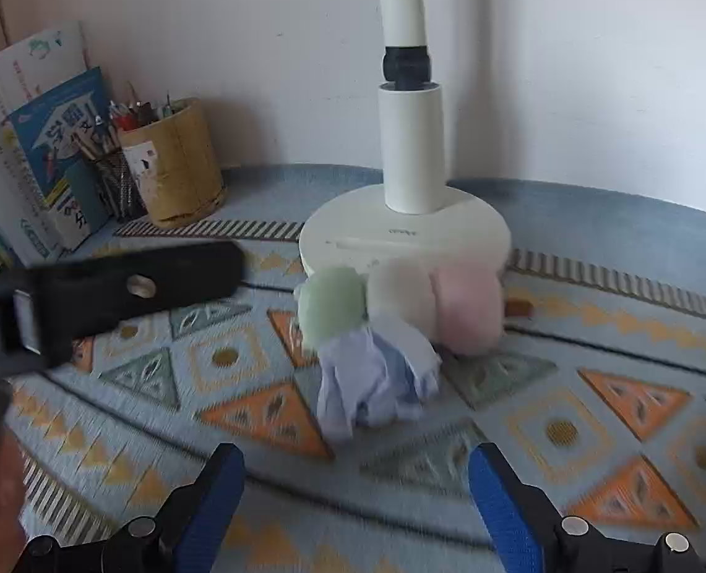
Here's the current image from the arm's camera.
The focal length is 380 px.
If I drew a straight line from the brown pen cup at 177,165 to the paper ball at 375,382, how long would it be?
0.298 meters
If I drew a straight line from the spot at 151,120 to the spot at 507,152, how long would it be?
0.335 meters
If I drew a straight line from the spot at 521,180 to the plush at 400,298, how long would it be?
0.210 meters
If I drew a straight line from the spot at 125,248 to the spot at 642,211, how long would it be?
0.516 meters
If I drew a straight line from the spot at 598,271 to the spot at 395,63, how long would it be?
0.209 meters
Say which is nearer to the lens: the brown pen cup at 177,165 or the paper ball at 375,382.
the paper ball
